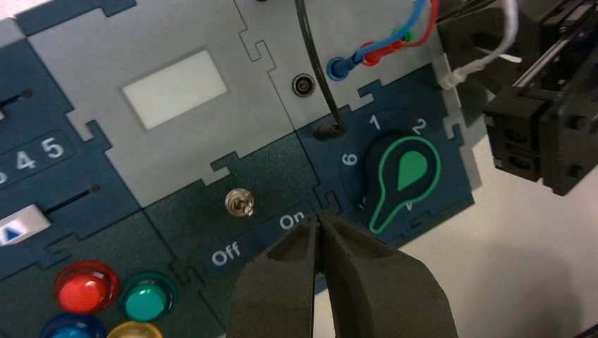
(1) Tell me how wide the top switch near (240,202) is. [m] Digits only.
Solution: 0.017
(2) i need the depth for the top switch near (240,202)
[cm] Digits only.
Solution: 18.6
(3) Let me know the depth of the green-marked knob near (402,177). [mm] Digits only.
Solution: 183
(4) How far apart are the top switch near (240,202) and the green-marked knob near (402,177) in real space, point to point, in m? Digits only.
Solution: 0.099
